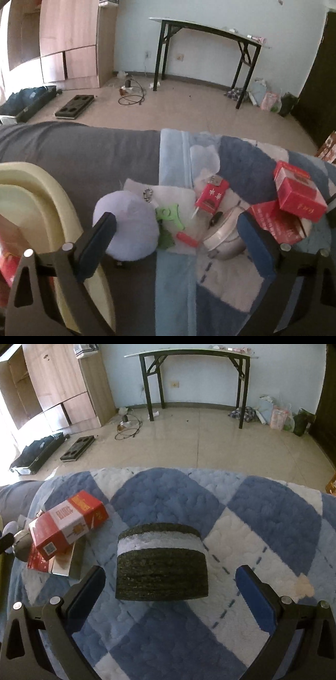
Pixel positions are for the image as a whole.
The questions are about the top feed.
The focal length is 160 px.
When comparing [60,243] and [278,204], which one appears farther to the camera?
[278,204]

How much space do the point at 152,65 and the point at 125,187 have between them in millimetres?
1814

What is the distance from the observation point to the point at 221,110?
4.315 ft

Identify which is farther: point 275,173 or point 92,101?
point 92,101

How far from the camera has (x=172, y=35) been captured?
118.4 cm

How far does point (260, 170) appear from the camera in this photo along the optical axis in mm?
191

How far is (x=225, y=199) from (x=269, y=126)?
1.562 meters

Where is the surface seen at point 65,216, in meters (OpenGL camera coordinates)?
(-0.085, -0.040, -0.107)

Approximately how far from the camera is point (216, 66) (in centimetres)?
148.1

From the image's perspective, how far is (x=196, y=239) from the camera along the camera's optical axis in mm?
134

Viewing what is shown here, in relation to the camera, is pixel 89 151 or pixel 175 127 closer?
pixel 89 151

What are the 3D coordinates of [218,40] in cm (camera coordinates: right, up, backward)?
(51.5, 136.8, -123.1)

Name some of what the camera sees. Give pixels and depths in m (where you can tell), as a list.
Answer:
- pale yellow basin (35, 180)
- silver round tin (224, 237): 0.109 m
- small red box (212, 193): 0.157 m
- green toy (169, 214): 0.141 m
- lilac ball (125, 227): 0.111 m

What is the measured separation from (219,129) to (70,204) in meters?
1.154

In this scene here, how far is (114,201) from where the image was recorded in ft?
0.407

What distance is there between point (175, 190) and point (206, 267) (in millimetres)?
84

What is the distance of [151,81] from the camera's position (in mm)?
1543

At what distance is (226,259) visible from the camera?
0.110 meters
